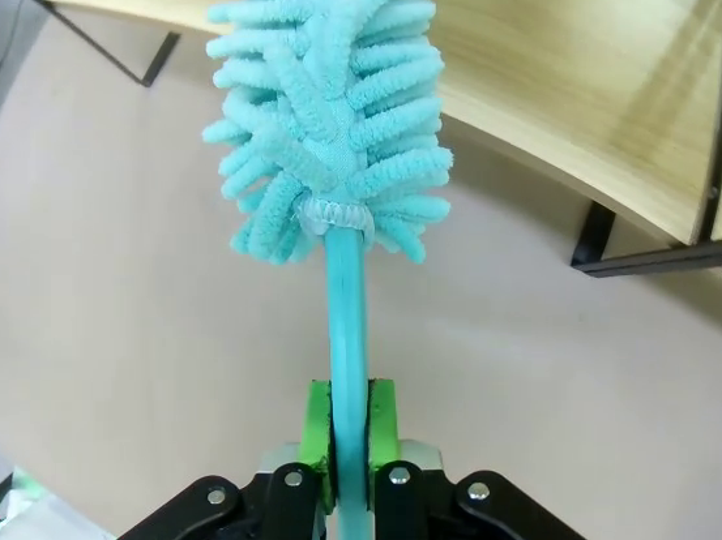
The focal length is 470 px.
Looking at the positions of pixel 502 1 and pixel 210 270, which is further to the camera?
pixel 210 270

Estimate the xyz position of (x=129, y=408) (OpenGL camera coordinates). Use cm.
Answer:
(-20.3, -12.2, -37.0)

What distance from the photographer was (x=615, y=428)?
1.118ft

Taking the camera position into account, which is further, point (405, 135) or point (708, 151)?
point (708, 151)

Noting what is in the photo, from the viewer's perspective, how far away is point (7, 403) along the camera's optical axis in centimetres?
38.0

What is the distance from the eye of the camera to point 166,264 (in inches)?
14.65

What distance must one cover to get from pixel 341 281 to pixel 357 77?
5.3cm

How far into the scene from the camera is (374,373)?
357 mm

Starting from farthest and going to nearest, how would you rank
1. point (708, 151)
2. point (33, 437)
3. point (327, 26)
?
point (33, 437) > point (708, 151) > point (327, 26)

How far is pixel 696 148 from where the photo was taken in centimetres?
19.3

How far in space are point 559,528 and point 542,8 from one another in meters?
0.226

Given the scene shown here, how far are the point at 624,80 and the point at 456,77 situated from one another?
88mm

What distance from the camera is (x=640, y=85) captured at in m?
0.196

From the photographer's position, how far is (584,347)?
0.346m

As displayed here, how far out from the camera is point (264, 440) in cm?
36.0

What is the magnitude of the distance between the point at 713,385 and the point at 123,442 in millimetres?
536

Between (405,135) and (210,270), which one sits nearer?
(405,135)

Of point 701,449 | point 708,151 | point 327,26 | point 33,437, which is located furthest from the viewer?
point 33,437

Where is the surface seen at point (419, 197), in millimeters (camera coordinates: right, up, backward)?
(16, 20, -128)

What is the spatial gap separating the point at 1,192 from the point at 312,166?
0.464m

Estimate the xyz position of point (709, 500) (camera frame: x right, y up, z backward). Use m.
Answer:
(0.340, -0.218, -0.329)

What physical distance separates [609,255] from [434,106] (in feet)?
0.970

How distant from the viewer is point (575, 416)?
0.344 metres
